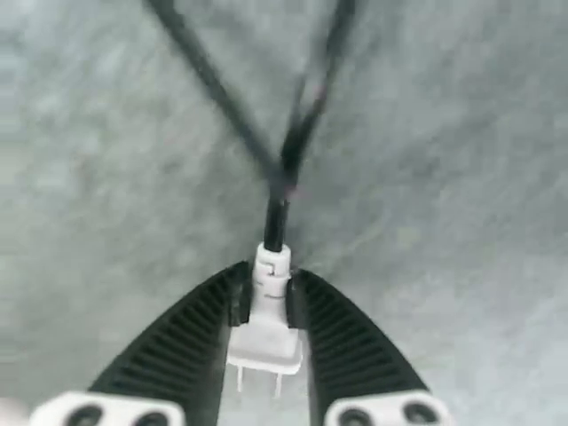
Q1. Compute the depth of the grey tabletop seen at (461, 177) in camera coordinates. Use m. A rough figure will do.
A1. Measured from the camera, the grey tabletop seen at (461, 177) is 0.12 m away.

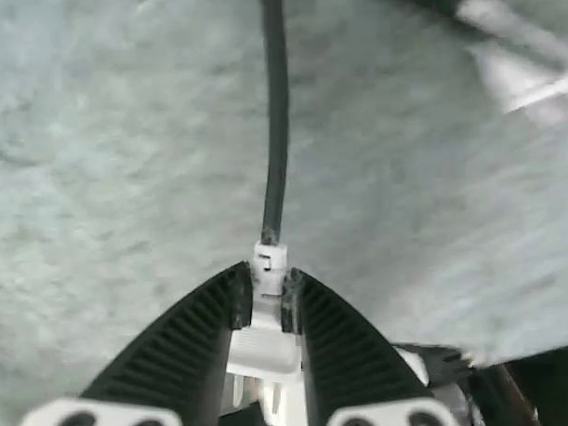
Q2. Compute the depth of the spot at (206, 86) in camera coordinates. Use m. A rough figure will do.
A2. Measured from the camera, the spot at (206, 86) is 0.14 m away.

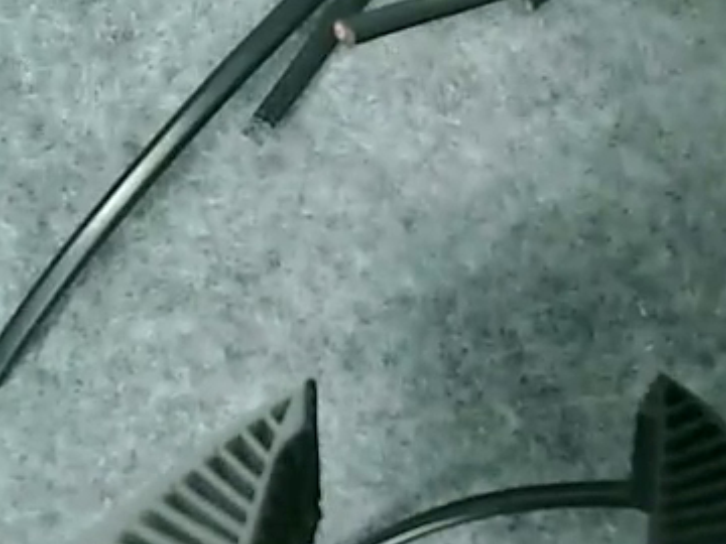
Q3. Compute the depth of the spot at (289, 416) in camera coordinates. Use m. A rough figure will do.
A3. Measured from the camera, the spot at (289, 416) is 0.11 m away.

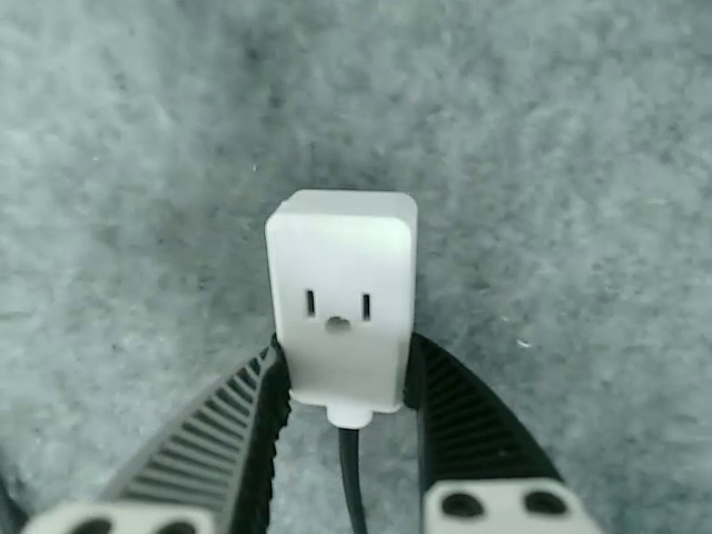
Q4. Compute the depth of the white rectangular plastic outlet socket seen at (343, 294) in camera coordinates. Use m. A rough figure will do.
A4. Measured from the camera, the white rectangular plastic outlet socket seen at (343, 294) is 0.10 m away.

